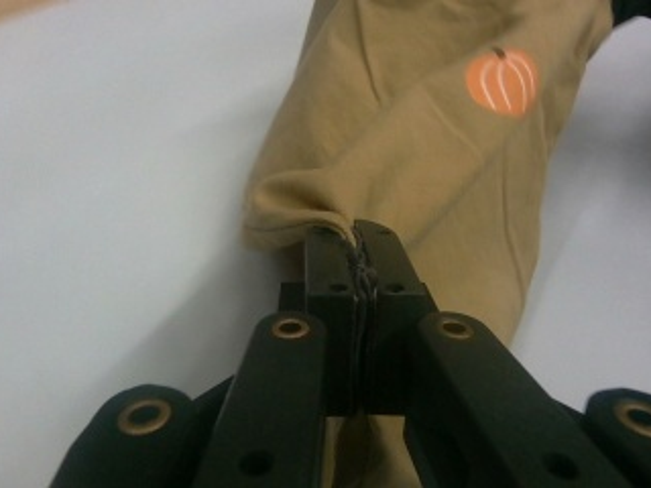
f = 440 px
**Question:** How far is the point at (96, 310) from where the picture was taken? Give it in cm.
**Answer:** 18.4 centimeters

**Question:** How far is the tan fabric at pixel (383, 153) from where the picture was taken? Give it in cm.
**Answer:** 15.2 centimeters

**Question:** How far is the point at (133, 251) from where the picture was taken? Give it in cm.
**Answer:** 20.3 centimeters

**Question:** How far is the point at (369, 391) from where the picture was taken? Give it in cm.
**Answer:** 8.4 centimeters

